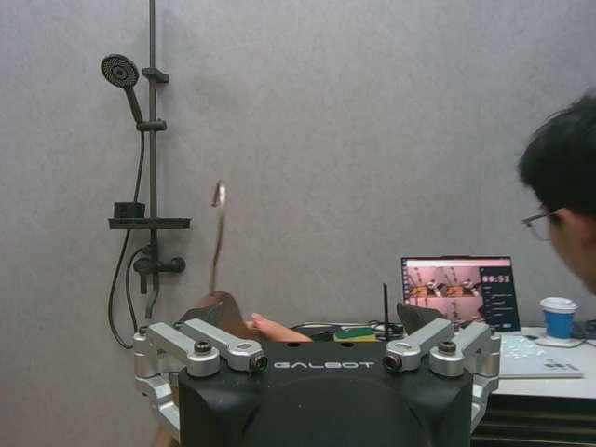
Q1. i need the depth for point 311,330
In feet, please. A rough figure will do.
A1. Maybe 4 ft.

Q2. How far off is point 239,79 from whoever took this picture? In feet, please. A rough figure will do.
A2. Around 4 ft.

Q3. Between point 466,179 and point 217,145, how far is it? In feet, please. A rough figure will do.
A3. They're about 3 ft apart.

Q4. How far away from the viewer does point 217,145 sit? In feet, please. A rough figure will do.
A4. Approximately 4 ft.

Q5. So how far away from us is point 466,179 in this picture? In feet, please. A rough figure will do.
A5. Looks like 4 ft.

